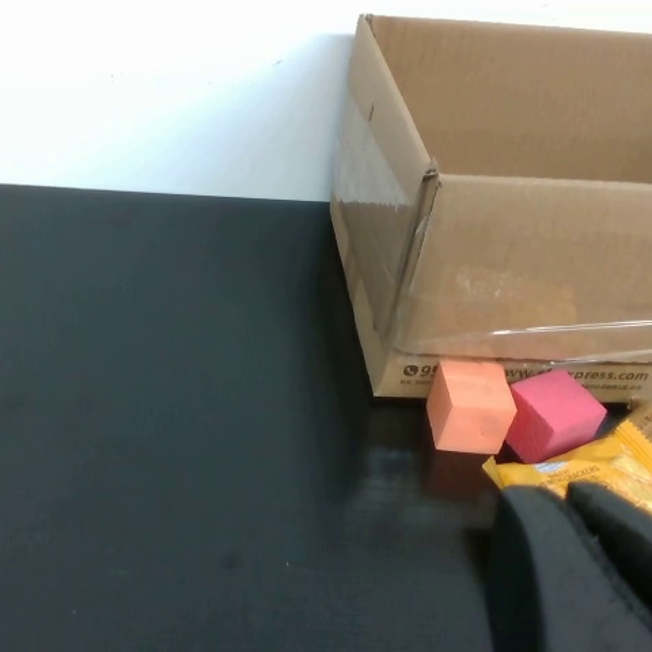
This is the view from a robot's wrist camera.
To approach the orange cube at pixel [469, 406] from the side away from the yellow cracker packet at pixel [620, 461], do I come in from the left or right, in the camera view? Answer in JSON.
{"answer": "left"}
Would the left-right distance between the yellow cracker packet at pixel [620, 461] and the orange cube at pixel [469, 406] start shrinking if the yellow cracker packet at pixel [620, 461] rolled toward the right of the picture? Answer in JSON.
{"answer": "no"}
